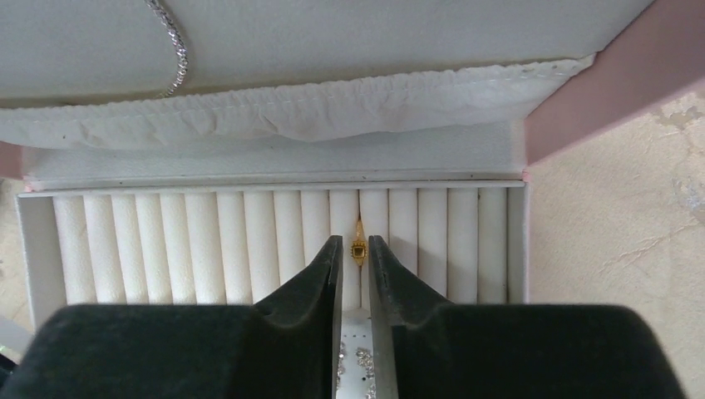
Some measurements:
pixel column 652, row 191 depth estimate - 21.6cm
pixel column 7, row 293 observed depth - 26.6cm
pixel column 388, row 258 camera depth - 11.4cm
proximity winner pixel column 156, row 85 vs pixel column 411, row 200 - pixel column 156, row 85
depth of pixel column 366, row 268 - 16.9cm
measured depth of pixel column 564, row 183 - 22.0cm
